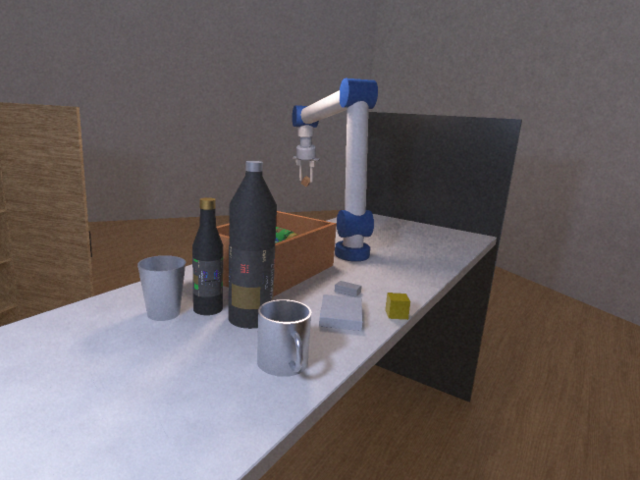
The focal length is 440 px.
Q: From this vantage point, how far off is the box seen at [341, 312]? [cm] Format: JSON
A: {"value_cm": 88.0}
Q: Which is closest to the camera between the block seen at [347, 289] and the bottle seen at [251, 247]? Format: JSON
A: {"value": "bottle"}
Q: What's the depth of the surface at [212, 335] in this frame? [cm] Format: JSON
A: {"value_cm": 79.6}
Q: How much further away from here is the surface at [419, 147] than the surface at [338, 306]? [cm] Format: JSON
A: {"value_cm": 79.4}
